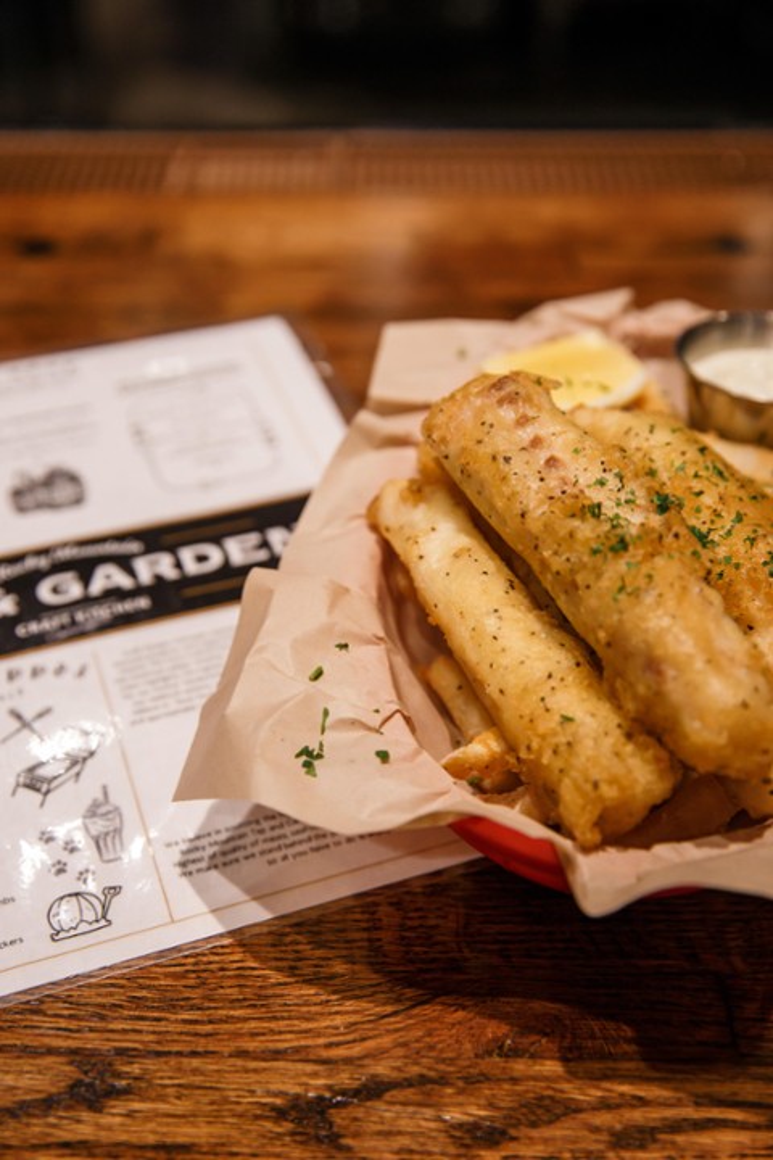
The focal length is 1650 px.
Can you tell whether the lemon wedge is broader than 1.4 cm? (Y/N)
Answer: Y
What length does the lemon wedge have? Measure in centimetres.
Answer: At full length, the lemon wedge measures close to 6.0 cm.
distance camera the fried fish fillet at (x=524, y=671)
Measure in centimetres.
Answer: The picture puts the fried fish fillet at (x=524, y=671) at a depth of 46.7 cm.
